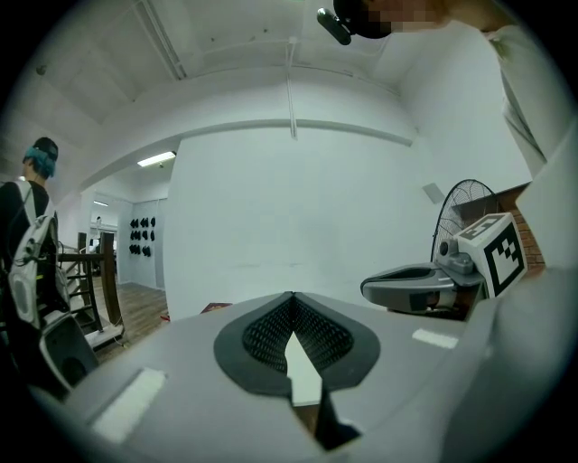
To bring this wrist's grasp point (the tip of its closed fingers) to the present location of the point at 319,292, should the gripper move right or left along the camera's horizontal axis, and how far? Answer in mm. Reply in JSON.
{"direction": "right", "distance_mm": 175}

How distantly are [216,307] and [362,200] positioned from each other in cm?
116.5

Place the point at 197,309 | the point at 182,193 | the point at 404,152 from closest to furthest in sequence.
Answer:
the point at 197,309
the point at 182,193
the point at 404,152

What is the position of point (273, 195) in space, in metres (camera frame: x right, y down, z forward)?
(-0.108, -0.214, 0.860)

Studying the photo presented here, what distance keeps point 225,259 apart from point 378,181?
1236mm

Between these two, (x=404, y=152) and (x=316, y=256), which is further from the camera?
(x=404, y=152)

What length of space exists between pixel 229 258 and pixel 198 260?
0.763 ft

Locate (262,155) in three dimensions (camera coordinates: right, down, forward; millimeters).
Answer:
(-197, -527, 893)

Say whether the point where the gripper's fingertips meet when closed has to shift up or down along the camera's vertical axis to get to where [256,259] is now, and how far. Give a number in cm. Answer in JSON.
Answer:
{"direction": "down", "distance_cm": 13.2}

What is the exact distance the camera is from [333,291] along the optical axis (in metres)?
0.80

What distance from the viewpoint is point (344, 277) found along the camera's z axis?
81.7 cm

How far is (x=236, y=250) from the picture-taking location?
0.81 m

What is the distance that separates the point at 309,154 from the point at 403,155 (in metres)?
0.95

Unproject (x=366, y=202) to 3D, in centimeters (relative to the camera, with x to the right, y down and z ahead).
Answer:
(54.3, -19.1, 88.7)

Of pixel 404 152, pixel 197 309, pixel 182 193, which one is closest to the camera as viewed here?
pixel 197 309

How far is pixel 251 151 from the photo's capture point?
0.89 m

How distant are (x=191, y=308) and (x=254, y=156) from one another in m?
1.17

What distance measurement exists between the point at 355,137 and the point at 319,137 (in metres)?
0.33

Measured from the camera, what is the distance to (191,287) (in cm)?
76.6

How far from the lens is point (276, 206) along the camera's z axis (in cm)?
85.2

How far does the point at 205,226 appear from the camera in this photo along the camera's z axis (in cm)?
81.9

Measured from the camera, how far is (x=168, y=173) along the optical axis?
2.03 m

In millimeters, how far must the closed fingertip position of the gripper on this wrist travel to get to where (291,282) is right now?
742

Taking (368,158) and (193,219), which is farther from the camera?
(368,158)

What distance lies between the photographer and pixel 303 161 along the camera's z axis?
900 mm

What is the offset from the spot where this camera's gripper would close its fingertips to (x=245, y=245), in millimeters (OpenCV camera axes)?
(-285, 50, 706)
